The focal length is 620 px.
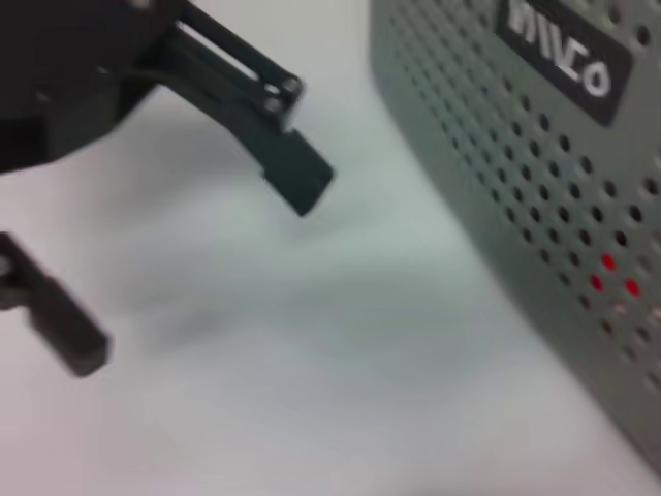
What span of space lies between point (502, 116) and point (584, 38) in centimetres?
4.8

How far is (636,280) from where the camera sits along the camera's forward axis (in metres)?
0.177

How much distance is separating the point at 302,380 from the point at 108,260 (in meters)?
0.096

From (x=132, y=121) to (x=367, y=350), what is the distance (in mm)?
168

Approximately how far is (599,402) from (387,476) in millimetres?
78

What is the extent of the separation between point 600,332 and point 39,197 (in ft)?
0.763

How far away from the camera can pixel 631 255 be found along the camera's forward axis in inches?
6.91

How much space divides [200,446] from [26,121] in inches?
4.70

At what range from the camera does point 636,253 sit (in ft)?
0.568

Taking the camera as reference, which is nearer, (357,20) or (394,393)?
(394,393)

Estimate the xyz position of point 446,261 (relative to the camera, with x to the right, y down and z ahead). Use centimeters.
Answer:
(4.5, 0.5, 25.8)

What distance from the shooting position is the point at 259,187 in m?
0.283

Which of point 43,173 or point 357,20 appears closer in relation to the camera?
point 43,173

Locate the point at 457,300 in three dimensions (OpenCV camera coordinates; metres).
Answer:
(0.047, 0.020, 0.247)

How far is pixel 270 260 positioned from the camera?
258 mm

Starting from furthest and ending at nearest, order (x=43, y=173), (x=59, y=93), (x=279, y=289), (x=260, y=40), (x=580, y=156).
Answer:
(x=260, y=40) > (x=43, y=173) > (x=279, y=289) > (x=580, y=156) > (x=59, y=93)

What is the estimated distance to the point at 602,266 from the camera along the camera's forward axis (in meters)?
0.187

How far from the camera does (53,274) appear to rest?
0.829ft

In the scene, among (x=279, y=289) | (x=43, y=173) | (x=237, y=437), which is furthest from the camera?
(x=43, y=173)

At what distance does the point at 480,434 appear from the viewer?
214mm

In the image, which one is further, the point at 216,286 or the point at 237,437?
the point at 216,286

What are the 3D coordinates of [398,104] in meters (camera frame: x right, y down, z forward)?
(0.029, -0.068, 0.294)

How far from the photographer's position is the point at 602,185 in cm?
17.6
